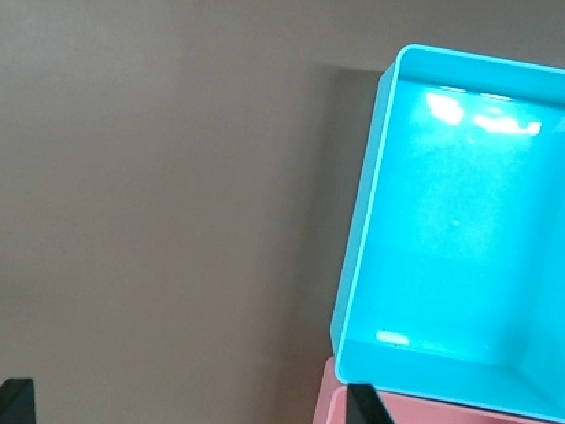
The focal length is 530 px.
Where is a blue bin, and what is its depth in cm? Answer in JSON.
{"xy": [505, 168], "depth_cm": 57.8}
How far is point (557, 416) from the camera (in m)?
0.50
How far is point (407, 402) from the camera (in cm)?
60.3
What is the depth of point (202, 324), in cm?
60.5
